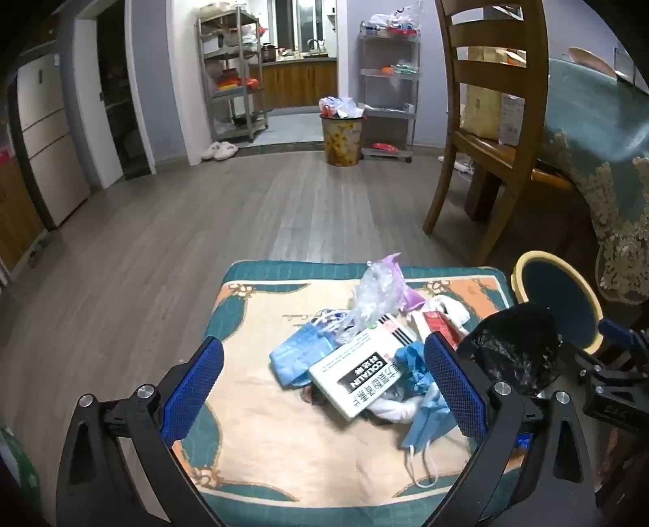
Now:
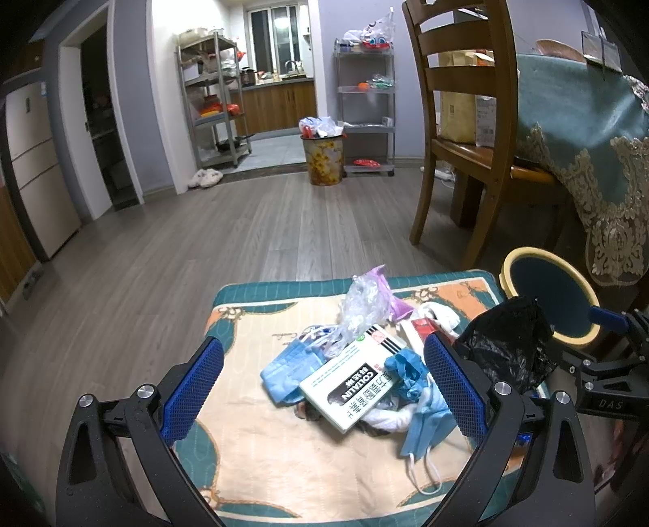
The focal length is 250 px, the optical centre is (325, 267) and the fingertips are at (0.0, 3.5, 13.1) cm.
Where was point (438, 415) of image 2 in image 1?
[444, 411]
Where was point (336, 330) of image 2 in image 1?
[349, 315]
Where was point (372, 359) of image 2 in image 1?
[382, 349]
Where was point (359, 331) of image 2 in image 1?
[371, 319]
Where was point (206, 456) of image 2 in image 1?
[209, 434]
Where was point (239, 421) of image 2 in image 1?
[244, 400]
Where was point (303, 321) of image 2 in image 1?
[314, 303]
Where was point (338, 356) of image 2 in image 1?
[349, 343]
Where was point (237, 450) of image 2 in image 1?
[240, 430]
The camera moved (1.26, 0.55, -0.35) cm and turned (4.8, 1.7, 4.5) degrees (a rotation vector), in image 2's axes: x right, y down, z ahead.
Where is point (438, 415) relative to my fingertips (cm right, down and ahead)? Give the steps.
Same point in image 1: (444, 411)
Lens distortion: too large to triangulate
Depth by eye: about 17.8 cm
Right of the camera: about 10.1 cm
Down from the camera: about 13.2 cm
From the fingertips = (right, down, depth) - fingertips = (10.1, 13.2, 17.8) - (0.0, 3.5, 13.1) = (10.1, 9.7, 4.7) cm
Would closing now pinch that exact spot? no
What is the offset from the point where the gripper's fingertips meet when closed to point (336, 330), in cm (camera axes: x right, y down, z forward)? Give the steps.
Same point in image 1: (349, 315)
Lens distortion: small
With the camera's turn undone = (349, 315) rotated by (-4.8, -1.7, -4.5) degrees = (347, 335)
Parallax in x = 347 - 336 = 11 px
Pixels from centre = 347 - 325 = 22 px
Depth = (focal length * move right - pixels from centre * move ahead) / parallax = (250 * 1.26 - 22 * (-0.35)) / 11 = (315 - (-7.7)) / 11 = 322.7 / 11 = 29.3 cm
Right of the camera: about 1.3 cm
Down from the camera: about 7.6 cm
From the fingertips = (right, down, depth) - fingertips = (1.3, 7.6, 29.3) - (0.0, 3.5, 13.1) = (1.3, 4.1, 16.2) cm
Would closing now pinch that exact spot? no
